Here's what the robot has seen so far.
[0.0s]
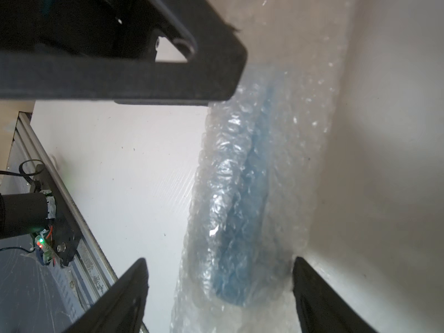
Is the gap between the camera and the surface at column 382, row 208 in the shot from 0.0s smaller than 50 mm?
No.
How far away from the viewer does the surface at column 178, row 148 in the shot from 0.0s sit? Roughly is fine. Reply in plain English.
Roughly 189 mm from the viewpoint.
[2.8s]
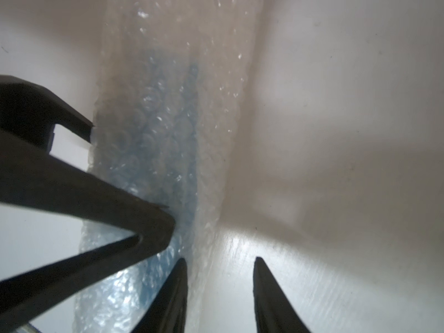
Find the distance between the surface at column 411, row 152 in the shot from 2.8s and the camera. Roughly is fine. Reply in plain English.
That's 109 mm.
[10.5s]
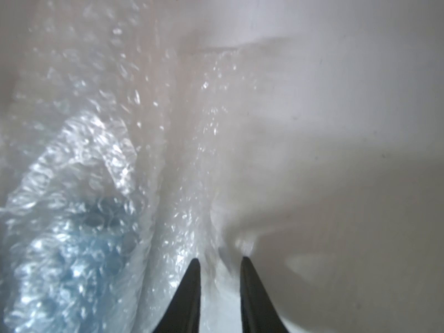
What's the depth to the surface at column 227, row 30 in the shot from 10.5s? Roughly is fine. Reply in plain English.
Its depth is about 95 mm.
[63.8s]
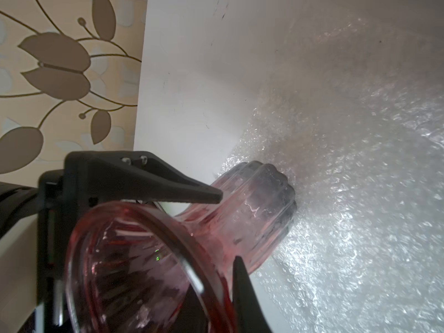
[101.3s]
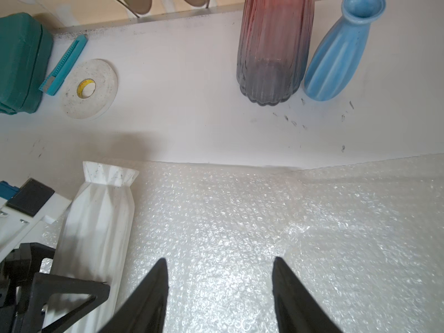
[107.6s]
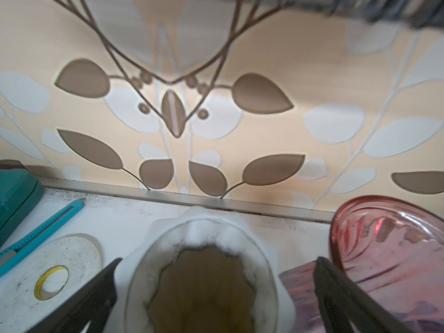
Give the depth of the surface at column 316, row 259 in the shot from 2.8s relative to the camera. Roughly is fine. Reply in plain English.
It's roughly 126 mm from the lens.
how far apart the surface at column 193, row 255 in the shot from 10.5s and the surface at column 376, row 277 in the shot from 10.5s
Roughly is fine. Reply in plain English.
My estimate is 87 mm.
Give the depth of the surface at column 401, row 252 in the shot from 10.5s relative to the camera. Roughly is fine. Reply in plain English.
79 mm from the camera.
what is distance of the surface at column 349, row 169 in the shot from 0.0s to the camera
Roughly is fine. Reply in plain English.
Somewhere near 121 mm.
